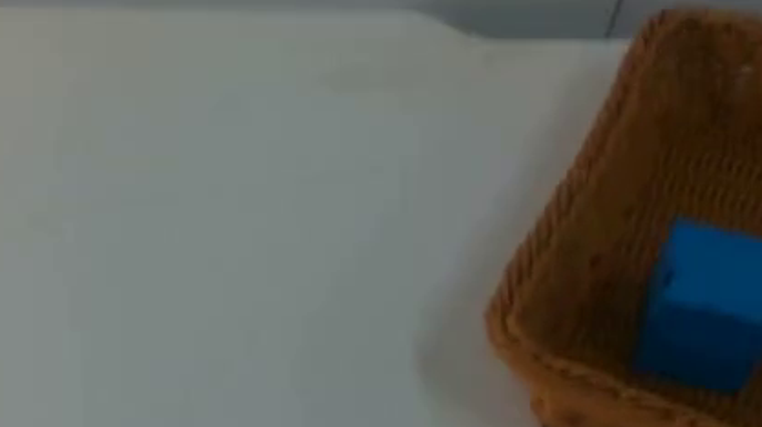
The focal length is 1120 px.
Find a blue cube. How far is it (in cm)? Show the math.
Position in the image: (715, 291)
Edge pixels: (694, 386), (731, 232)
Size in pixels = sqrt((731 - 694)^2 + (386 - 232)^2) = 158 px
True size ≈ 7.2 cm
Depth = focal length * true size / size in pixels = 1120 * 7.2 / 158 = 51.0 cm
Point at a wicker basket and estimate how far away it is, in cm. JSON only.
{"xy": [706, 132], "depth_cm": 64.6}
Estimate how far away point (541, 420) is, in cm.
51.9
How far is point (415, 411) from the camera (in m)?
0.527
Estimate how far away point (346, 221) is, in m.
0.601
